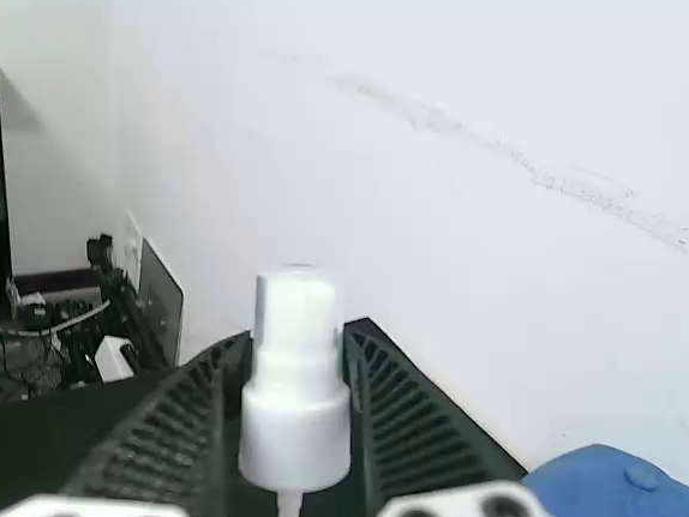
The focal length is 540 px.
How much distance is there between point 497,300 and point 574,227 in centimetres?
10.1

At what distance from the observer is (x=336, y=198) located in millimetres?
693

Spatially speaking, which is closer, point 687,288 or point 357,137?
point 687,288

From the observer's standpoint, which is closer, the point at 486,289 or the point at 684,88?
the point at 684,88

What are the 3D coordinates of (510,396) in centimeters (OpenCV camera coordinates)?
(14.9, 12.4, 49.8)

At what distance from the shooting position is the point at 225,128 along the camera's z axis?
951 mm

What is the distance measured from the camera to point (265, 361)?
11.8 centimetres

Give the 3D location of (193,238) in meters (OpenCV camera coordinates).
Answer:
(-0.314, -0.043, 1.127)

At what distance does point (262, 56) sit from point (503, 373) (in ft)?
1.910

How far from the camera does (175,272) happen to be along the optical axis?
4.046 ft

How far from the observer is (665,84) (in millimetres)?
370

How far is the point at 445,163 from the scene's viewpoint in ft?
1.764

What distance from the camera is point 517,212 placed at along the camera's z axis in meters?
0.475

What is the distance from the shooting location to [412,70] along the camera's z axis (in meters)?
0.563

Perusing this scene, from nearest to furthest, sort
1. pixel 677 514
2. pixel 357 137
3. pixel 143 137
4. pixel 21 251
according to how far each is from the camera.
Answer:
1. pixel 677 514
2. pixel 357 137
3. pixel 143 137
4. pixel 21 251

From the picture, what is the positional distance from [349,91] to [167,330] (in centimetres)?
88.3

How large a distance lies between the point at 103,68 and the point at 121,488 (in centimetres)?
162.6

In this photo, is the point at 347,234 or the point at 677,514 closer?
the point at 677,514

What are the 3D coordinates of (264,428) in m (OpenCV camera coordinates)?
(-0.017, 0.036, 0.115)

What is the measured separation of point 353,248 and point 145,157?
0.885 m

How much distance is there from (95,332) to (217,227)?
766 millimetres

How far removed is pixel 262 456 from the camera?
11.6cm

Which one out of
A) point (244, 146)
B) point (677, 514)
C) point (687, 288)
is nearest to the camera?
point (677, 514)
